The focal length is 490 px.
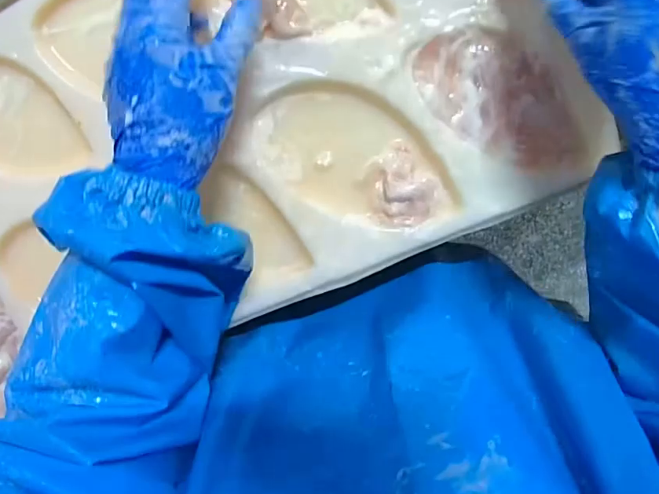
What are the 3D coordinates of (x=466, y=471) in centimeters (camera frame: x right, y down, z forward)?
(5.9, 9.6, 18.6)

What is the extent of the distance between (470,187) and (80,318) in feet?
0.84

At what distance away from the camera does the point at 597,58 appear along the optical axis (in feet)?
0.68

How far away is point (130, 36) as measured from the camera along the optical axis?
209 mm

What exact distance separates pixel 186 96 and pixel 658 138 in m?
0.23

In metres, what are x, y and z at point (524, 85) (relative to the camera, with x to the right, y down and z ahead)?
(0.135, -0.114, 0.305)

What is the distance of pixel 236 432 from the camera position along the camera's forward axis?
0.27 m

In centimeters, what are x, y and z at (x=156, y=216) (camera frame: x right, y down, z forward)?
(-8.0, -1.5, 21.5)

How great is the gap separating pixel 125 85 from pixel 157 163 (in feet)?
0.14

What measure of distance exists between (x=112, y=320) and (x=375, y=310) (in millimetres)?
205

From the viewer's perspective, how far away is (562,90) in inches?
12.09

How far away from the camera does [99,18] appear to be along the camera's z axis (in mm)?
275

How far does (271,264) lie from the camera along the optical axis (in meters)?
0.34

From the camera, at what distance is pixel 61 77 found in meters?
0.29

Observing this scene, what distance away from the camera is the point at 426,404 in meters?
0.23

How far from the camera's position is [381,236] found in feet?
1.09
